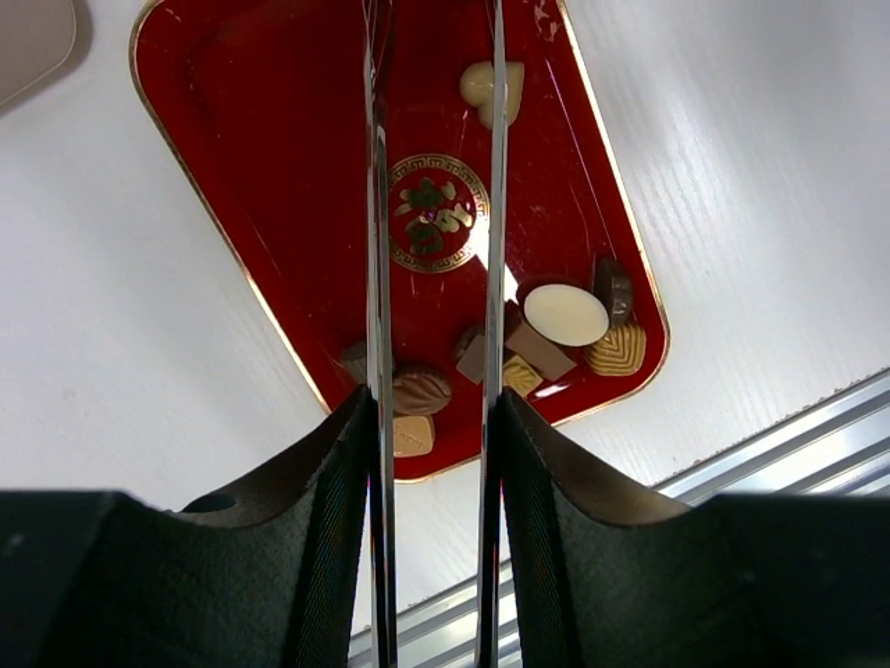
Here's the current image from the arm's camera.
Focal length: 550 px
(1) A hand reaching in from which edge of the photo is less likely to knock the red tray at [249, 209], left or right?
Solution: right
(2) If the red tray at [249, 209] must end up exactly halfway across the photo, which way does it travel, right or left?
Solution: right
